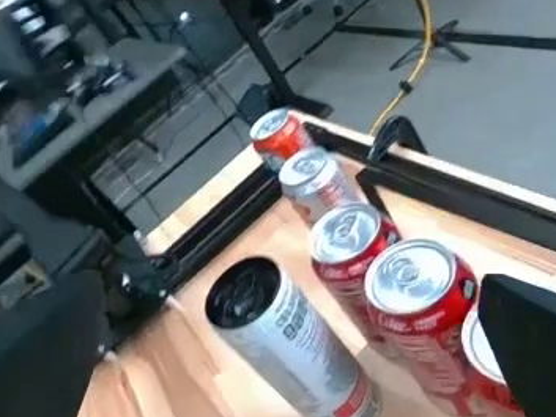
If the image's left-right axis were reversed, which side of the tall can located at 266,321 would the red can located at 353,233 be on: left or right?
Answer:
Left.
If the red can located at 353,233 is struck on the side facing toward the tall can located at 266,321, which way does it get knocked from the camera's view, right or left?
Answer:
Right.
